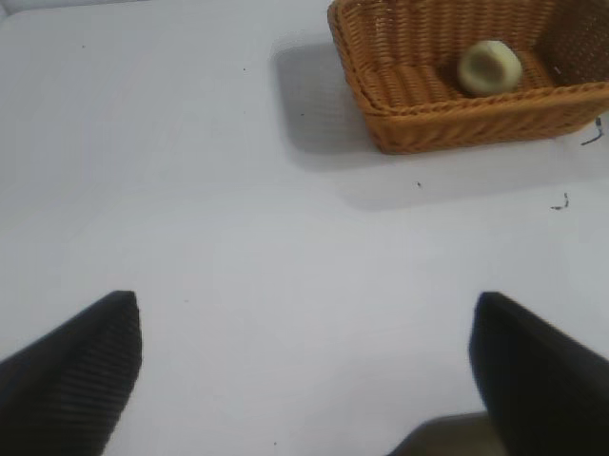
Point to the basket, then give the depth in inches. If it isn't there, say "null".
Answer:
x=457, y=118, 15.0 inches
